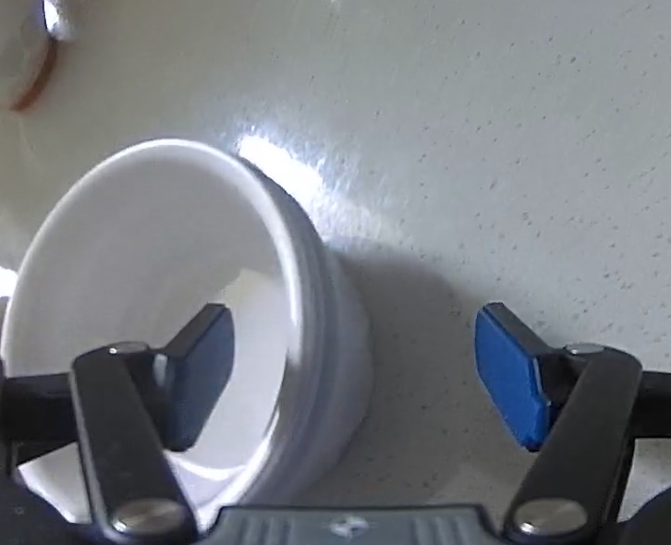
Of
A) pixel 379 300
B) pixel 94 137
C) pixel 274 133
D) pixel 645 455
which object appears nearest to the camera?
pixel 645 455

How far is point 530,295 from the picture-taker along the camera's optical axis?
7.62 inches

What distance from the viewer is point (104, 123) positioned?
0.329m

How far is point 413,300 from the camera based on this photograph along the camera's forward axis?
0.214 m

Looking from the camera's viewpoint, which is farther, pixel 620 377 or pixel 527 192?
pixel 527 192

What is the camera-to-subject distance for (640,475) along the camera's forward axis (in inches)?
5.93

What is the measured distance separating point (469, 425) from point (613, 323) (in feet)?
0.166

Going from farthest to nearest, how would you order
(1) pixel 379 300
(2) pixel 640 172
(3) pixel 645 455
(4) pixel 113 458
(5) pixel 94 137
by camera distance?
(5) pixel 94 137
(1) pixel 379 300
(2) pixel 640 172
(3) pixel 645 455
(4) pixel 113 458

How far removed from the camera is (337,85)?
9.88 inches

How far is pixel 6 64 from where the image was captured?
0.322 metres

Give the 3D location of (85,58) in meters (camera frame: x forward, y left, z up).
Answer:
(0.355, 0.143, 0.117)

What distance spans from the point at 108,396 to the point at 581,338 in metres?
0.138

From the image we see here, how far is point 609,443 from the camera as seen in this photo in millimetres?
72

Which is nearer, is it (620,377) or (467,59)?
(620,377)

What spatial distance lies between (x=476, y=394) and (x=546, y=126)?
85mm

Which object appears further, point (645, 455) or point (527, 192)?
point (527, 192)

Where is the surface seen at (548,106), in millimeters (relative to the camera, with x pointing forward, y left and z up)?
(203, -67, 51)

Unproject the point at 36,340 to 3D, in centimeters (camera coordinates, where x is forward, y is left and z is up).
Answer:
(17.5, 8.2, -2.1)

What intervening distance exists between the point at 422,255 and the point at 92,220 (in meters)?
0.101

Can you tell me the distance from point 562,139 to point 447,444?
0.099 metres

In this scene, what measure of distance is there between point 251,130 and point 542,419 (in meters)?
0.200

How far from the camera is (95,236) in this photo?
7.02 inches

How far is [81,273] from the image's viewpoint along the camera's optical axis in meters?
0.181
